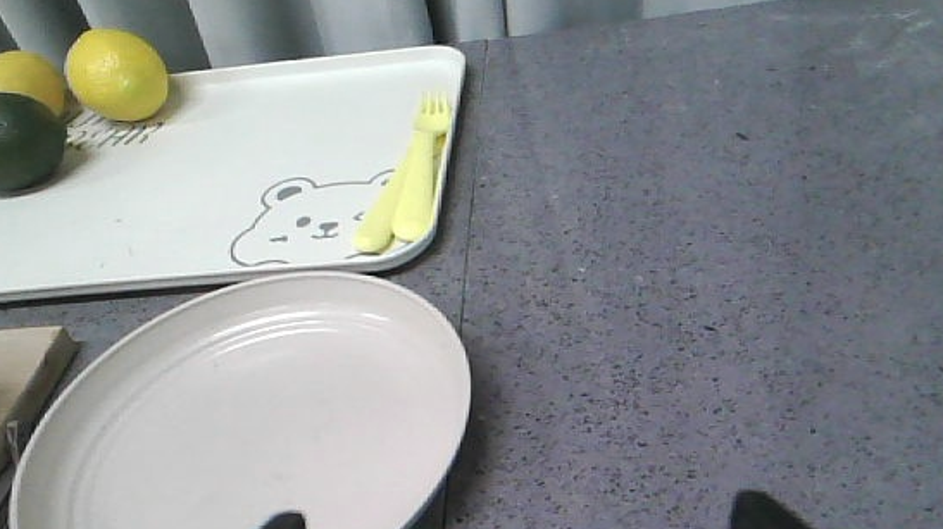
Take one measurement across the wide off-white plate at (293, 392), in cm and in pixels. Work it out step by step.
Actual size ≈ 19.3 cm
Edges: (13, 490), (468, 400)
Size in the image = √((468 - 13)² + (490 - 400)²) = 464 px
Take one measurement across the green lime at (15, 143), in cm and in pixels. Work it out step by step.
Actual size ≈ 6.4 cm
Edges: (15, 93), (15, 190)
Size in the image = 190 - 93 = 97 px
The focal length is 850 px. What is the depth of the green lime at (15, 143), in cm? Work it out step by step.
Distance = focal length · actual size / size in the image = 850 · 6.4 / 97 = 56.1 cm
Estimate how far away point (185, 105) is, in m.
0.663
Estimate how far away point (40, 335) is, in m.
0.455
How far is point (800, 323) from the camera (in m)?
0.402
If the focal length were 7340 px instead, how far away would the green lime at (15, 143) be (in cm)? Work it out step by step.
Distance = focal length · actual size / size in the image = 7340 · 6.4 / 97 = 484.3 cm
